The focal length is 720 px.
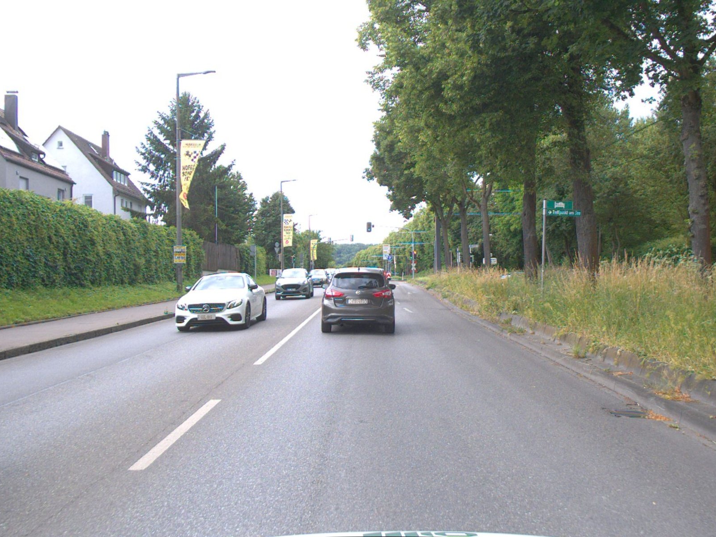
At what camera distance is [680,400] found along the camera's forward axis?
7.85m

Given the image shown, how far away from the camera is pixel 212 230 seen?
196 ft

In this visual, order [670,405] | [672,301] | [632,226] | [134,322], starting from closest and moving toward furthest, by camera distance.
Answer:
[670,405] < [672,301] < [134,322] < [632,226]

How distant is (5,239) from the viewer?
22887mm

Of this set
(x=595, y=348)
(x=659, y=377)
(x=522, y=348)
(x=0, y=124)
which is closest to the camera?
(x=659, y=377)

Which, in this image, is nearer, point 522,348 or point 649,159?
point 522,348

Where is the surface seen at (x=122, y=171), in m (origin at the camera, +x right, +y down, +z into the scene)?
(-22.62, -8.92, 70.14)

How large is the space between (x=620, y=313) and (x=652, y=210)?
138 ft

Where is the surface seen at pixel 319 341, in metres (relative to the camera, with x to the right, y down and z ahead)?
(-0.82, 1.47, 15.30)

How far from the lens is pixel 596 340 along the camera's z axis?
38.5 ft

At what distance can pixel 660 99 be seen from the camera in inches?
582

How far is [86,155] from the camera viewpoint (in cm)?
6677

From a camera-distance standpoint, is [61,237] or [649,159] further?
[649,159]

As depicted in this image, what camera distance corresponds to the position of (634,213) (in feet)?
179

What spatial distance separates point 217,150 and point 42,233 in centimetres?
3756

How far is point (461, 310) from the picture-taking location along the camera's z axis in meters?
25.7

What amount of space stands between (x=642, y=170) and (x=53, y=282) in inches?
1562

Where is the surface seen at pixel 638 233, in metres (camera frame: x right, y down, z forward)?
(22.27, -2.62, 56.56)

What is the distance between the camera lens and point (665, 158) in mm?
39811

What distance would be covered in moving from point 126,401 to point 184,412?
1.46 m

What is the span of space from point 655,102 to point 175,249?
27.0m

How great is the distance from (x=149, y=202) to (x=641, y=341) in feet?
185

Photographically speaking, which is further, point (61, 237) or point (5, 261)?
point (61, 237)
